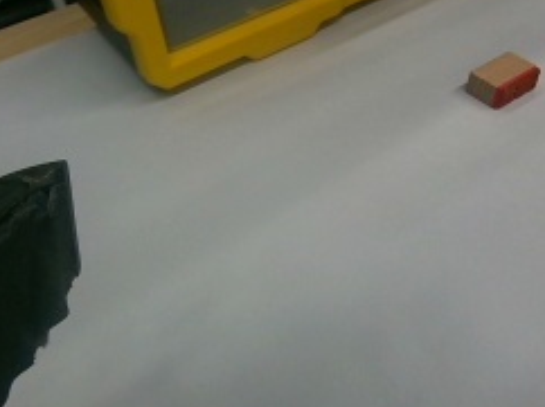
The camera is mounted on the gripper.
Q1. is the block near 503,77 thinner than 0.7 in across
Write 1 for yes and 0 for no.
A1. 0

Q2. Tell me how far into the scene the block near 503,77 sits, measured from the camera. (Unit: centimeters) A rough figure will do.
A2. 29 cm

